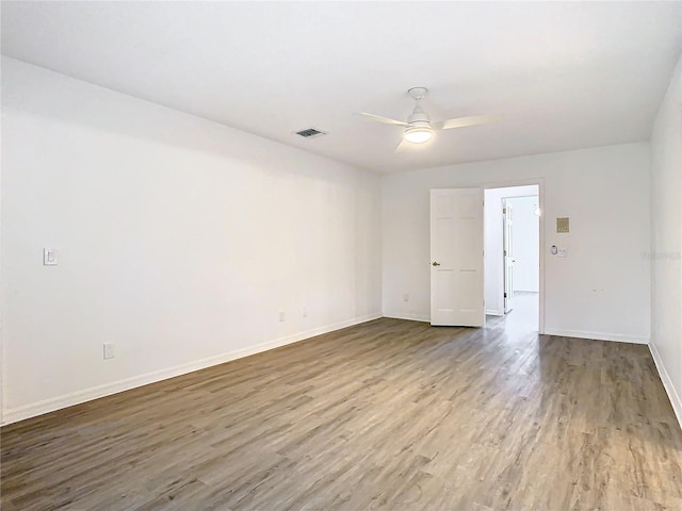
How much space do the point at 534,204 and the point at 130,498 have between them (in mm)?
11123

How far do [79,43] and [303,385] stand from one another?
9.96 feet

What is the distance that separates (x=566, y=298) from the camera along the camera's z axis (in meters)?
5.44

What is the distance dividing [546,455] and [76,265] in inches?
139

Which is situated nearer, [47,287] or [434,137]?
[47,287]

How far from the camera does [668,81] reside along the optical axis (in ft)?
10.3

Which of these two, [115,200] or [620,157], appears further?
[620,157]

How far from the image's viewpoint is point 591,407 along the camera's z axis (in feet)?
9.96

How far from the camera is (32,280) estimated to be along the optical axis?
9.43 ft

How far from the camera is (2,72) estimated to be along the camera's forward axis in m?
2.74

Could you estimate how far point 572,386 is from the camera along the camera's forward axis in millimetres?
3482

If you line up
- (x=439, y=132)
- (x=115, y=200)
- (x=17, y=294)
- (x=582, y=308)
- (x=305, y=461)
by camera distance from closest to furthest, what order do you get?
(x=305, y=461), (x=17, y=294), (x=115, y=200), (x=439, y=132), (x=582, y=308)

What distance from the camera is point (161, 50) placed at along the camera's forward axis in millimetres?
2646

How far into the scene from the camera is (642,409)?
9.77 feet

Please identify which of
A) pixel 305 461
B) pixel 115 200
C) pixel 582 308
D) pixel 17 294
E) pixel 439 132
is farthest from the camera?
pixel 582 308

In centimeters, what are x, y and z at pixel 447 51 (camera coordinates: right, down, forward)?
(71, -136, 265)

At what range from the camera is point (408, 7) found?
217 centimetres

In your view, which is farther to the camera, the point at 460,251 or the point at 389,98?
the point at 460,251

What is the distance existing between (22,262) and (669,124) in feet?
16.7

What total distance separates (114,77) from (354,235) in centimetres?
393

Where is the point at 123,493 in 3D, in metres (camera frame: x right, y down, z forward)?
(-1.10, 1.20, 2.00)

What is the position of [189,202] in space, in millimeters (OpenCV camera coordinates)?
(-1495, -519, 3908)

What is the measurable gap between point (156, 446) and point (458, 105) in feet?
11.8
